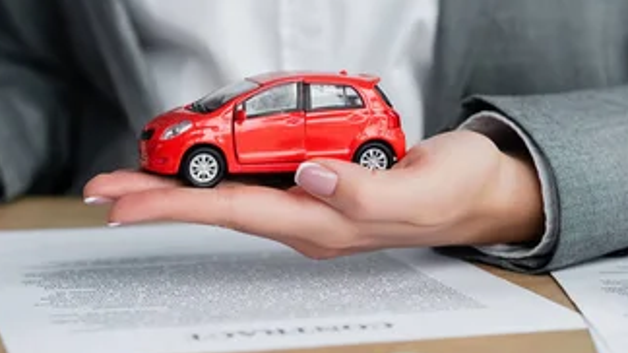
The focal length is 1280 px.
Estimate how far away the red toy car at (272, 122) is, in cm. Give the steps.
Edge pixels: (139, 142), (400, 115)
Real span ~ 15.2 cm
Span in pixels = sqrt((400 - 139)**2 + (142 - 115)**2) = 262 px
Depth = focal length * real span / span in pixels = 1280 * 15.2 / 262 = 74.3 cm
